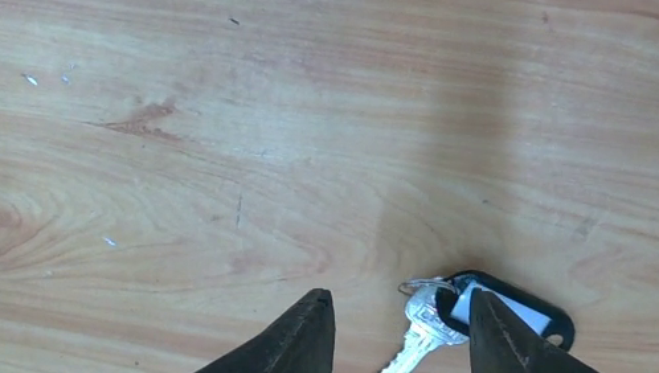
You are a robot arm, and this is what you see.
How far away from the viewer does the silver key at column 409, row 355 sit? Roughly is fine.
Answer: 0.19 m
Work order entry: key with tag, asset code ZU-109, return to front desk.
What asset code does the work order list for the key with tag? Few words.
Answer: Asset code ZU-109
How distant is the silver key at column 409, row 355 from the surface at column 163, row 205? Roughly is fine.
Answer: 0.09 m
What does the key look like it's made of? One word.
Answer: Metal
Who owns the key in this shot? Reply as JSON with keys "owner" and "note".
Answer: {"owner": null, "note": "can't tell from the photo"}
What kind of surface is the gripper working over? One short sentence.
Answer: It's a light brown wood-grain surface with some scratches and marks.
